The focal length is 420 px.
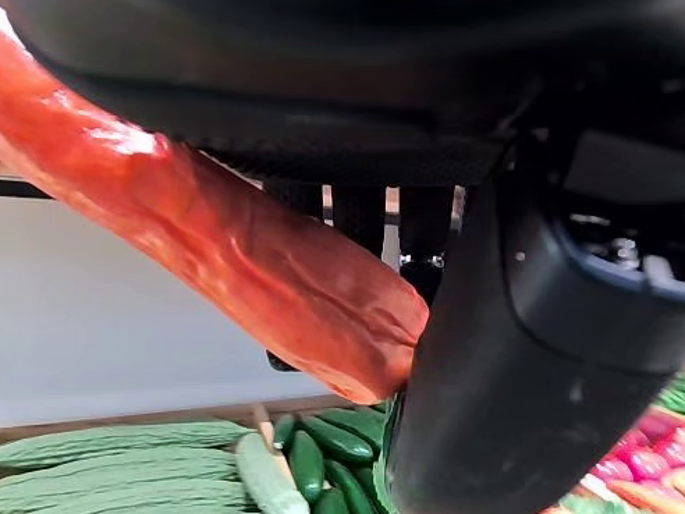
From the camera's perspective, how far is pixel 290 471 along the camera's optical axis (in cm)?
54.3

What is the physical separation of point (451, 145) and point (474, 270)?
1.8 cm

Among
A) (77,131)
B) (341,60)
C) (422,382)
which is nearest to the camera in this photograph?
(341,60)

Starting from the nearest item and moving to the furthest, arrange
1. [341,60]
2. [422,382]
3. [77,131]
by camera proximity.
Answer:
[341,60] < [422,382] < [77,131]

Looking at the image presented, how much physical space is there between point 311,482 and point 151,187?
517mm

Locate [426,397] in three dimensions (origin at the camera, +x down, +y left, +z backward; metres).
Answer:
(0.025, -0.015, -0.073)

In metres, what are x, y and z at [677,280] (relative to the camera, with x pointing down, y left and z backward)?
(0.003, -0.040, -0.047)

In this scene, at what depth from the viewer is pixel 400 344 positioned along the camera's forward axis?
90 mm

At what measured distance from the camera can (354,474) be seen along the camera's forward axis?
22.50 inches

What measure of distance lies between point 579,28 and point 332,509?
0.540 meters

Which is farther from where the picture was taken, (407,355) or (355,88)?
(407,355)

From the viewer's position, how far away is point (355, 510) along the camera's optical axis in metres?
0.497

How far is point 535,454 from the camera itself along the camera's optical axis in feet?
0.210

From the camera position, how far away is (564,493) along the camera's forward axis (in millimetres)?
67

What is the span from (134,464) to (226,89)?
64.9cm

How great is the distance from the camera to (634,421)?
5.8 cm

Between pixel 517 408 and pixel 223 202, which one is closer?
pixel 517 408

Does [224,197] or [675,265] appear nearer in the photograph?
[675,265]

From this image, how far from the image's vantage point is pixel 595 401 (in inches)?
2.20

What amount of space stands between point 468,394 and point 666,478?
0.628 m

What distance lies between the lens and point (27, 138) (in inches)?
3.86

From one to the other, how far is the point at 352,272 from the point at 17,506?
615 millimetres

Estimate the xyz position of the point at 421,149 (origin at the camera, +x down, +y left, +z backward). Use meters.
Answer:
(-0.016, -0.012, -0.064)
